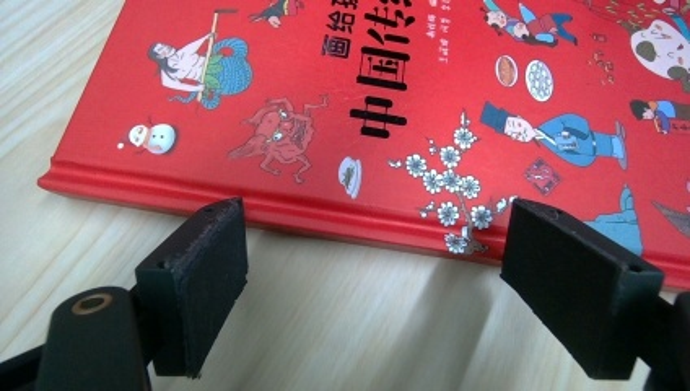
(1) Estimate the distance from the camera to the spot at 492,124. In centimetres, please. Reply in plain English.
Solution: Approximately 11 cm.
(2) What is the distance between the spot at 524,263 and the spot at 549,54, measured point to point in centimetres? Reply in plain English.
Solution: They're about 8 cm apart.
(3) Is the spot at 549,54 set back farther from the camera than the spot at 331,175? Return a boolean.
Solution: True
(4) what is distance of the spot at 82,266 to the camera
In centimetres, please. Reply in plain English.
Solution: The spot at 82,266 sits about 10 cm away.
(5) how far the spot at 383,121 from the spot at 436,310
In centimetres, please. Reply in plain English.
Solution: Around 6 cm.
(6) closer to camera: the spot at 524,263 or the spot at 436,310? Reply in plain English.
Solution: The spot at 524,263 is closer.
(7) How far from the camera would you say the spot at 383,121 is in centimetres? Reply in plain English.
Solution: About 10 cm from the camera.
